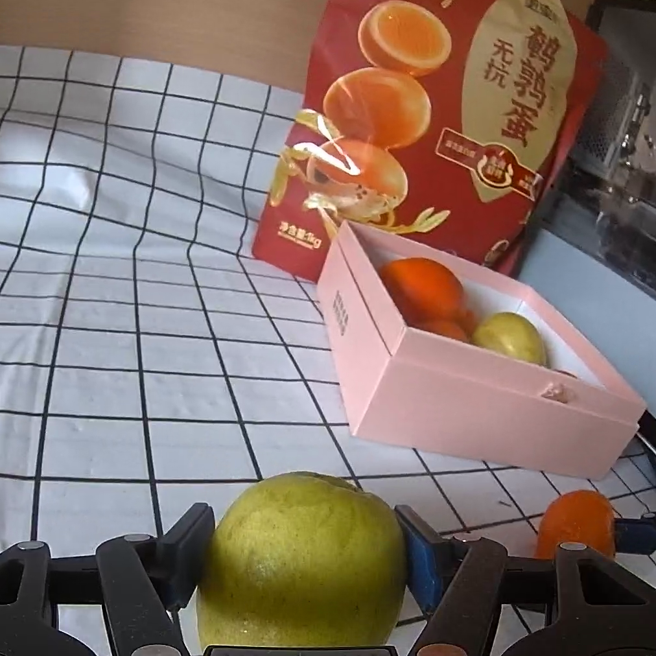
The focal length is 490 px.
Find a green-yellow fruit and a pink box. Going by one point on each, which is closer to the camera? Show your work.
Green-yellow fruit: pixel (297, 574), depth ≈ 10.7 cm
Pink box: pixel (479, 419), depth ≈ 25.5 cm
Compare the depths: 10.7 < 25.5
Answer: green-yellow fruit
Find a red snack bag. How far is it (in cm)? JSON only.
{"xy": [440, 114], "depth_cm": 34.3}
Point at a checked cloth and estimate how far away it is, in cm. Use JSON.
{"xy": [38, 360], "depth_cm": 22.8}
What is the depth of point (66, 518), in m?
0.162
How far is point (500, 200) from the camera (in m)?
0.389
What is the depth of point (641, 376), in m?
0.345
